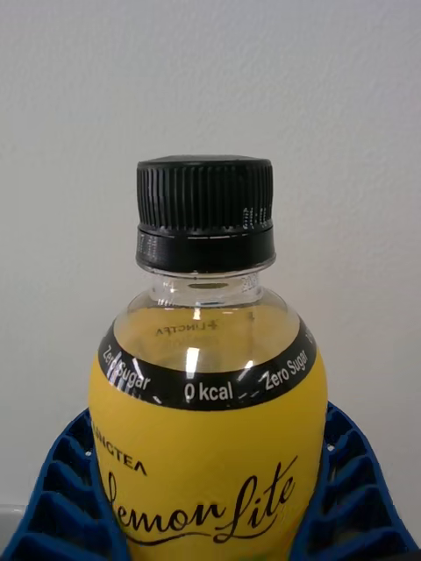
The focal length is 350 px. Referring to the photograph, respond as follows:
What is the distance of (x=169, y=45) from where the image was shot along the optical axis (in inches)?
10.10

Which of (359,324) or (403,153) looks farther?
(359,324)

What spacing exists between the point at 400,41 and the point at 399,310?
20.1 cm

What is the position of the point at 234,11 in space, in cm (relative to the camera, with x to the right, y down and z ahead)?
(1.8, -19.5, 24.6)

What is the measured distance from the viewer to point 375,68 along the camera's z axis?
0.247 meters

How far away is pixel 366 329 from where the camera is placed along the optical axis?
0.954 ft

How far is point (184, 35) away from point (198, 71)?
27 mm

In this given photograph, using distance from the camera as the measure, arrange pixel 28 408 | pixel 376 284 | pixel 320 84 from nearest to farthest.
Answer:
pixel 320 84
pixel 376 284
pixel 28 408

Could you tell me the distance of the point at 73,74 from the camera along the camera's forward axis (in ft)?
0.883

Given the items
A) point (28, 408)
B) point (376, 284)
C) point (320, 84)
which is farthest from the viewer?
point (28, 408)

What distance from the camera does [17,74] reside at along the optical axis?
0.275 metres

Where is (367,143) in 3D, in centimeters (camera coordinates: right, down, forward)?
(12.1, -10.5, 25.9)

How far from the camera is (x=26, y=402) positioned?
0.335m

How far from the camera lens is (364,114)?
0.255 m

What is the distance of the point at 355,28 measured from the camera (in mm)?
242

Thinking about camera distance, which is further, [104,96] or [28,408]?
[28,408]

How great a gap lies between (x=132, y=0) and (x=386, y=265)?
28.1cm

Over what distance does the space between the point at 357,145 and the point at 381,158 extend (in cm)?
2.1

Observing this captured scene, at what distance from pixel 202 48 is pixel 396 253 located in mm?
219

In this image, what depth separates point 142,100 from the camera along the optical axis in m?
0.268

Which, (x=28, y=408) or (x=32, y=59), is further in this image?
(x=28, y=408)

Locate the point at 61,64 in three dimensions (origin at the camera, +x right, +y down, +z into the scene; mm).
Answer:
(-116, -171, 269)

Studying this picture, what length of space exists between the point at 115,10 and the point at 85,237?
0.574 feet
